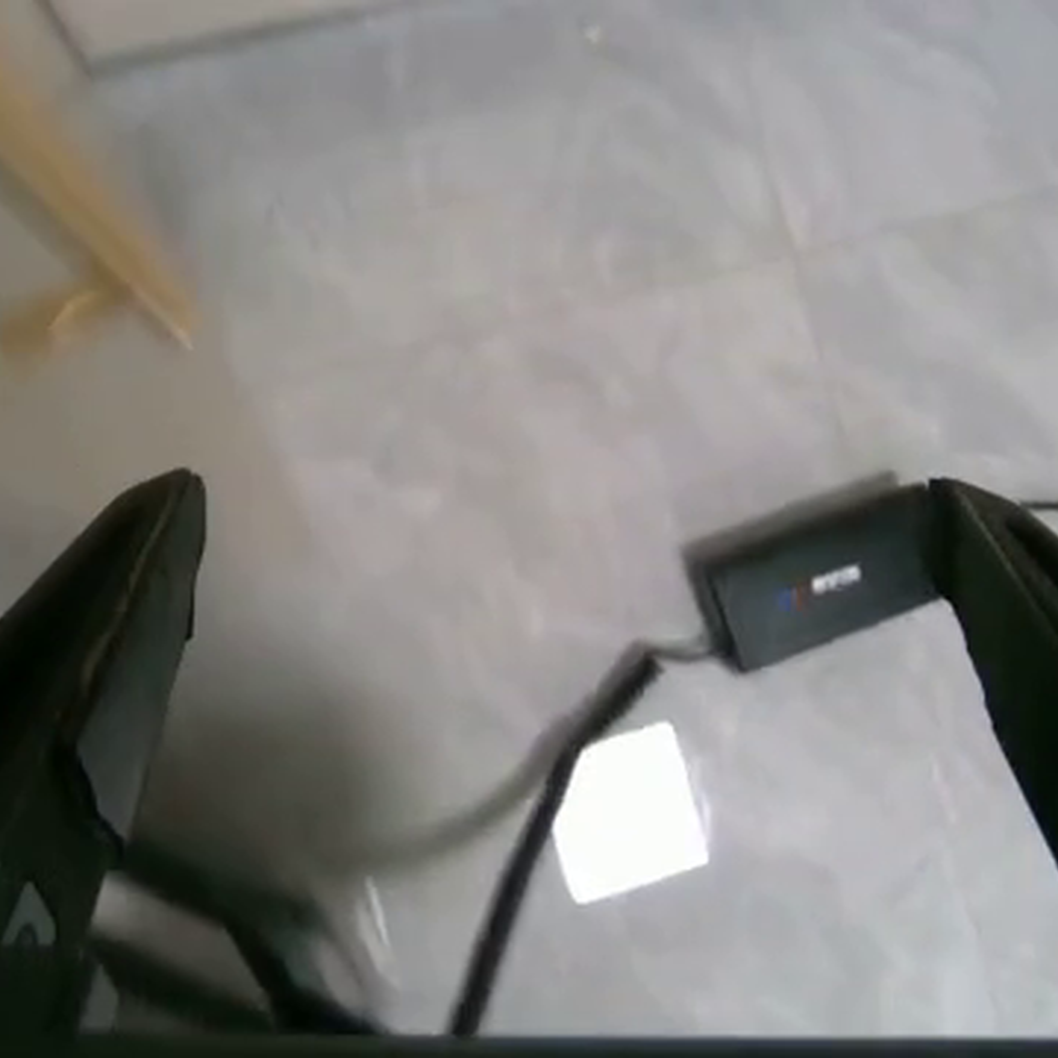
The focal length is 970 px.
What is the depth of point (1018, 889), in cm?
80.5
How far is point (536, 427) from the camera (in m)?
0.787
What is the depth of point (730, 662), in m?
0.799
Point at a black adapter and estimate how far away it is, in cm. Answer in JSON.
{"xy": [806, 574], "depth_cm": 77.1}
